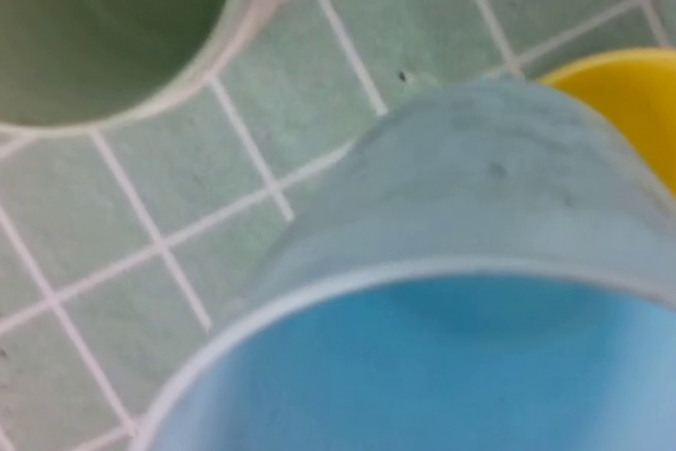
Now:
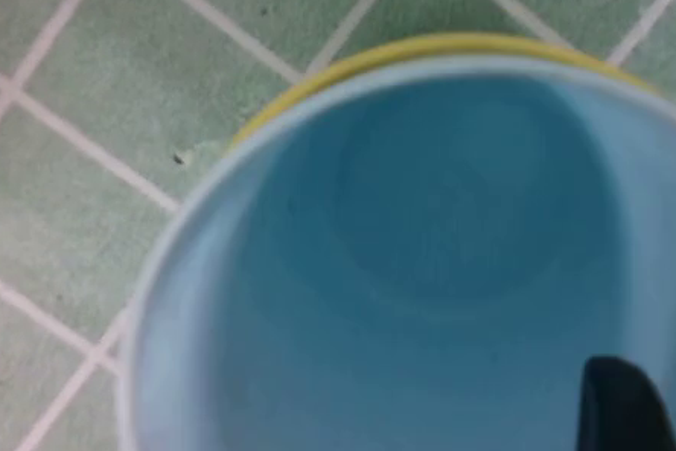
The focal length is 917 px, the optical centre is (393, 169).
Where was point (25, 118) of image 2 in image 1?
[313, 3]
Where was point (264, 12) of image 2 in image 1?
[512, 5]
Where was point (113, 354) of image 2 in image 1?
[286, 194]
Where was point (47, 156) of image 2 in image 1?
[315, 36]
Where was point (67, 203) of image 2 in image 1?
[310, 74]
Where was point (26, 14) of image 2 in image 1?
out of view
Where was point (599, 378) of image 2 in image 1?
on the gripper
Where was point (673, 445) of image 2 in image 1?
on the gripper
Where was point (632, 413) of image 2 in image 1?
on the gripper
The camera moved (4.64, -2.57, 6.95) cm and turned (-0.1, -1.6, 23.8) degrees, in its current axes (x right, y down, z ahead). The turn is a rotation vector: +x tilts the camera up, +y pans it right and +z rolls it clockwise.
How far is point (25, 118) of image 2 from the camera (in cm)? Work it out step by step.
Match in image 1: (313, 3)
Lens distortion: small
Without the rotation = (313, 3) rotated by (0.1, 1.6, -23.8) degrees = (278, 43)
Disparity in x = 278 - 25 = 253 px
Pixels from centre = 278 - 393 = -115 px
Depth = (focal length · move right - pixels from centre · move ahead) / disparity = (917 · 4.64 - (-115) · 6.95) / 253 = (4254.88 - (-799.25)) / 253 = 5054.13 / 253 = 20.0 cm
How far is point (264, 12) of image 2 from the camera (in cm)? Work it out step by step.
Match in image 1: (512, 5)
Lens distortion: small
Without the rotation = (512, 5) rotated by (0.1, 1.6, -23.8) degrees = (460, -37)
Disparity in x = 460 - 264 = 196 px
Pixels from centre = 460 - 393 = 67 px
Depth = (focal length · move right - pixels from centre · move ahead) / disparity = (917 · 4.64 - 67 · 6.95) / 196 = (4254.88 - 465.65) / 196 = 3789.23 / 196 = 19.3 cm
